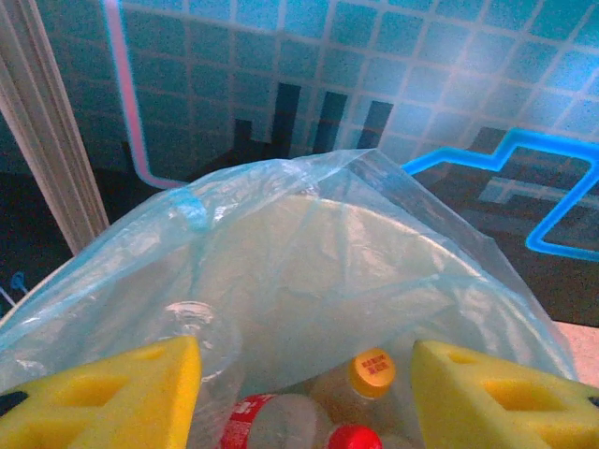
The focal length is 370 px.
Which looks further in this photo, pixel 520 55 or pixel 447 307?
pixel 520 55

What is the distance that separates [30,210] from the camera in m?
0.37

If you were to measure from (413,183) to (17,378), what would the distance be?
0.36m

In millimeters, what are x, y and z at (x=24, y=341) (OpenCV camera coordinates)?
(-96, 41, 125)

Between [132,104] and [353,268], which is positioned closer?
[353,268]

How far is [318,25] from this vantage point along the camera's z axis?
0.29m

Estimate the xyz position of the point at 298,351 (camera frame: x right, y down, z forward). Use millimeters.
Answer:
(-1, 95, 273)

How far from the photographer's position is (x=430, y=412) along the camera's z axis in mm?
80

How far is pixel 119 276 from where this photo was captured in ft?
0.48

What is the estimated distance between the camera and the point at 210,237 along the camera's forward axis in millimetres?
203

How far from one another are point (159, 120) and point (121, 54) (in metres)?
0.07

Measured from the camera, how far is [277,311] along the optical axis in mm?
264

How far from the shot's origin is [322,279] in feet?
0.80

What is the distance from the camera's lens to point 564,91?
0.31 metres

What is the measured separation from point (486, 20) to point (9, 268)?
482mm

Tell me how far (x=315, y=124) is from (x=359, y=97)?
4.9cm

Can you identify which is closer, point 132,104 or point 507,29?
point 507,29

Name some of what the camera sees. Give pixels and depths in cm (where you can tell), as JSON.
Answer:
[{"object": "red-cap bottle", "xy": [355, 438]}, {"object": "yellow-cap bottle", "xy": [373, 373], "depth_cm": 24.7}]
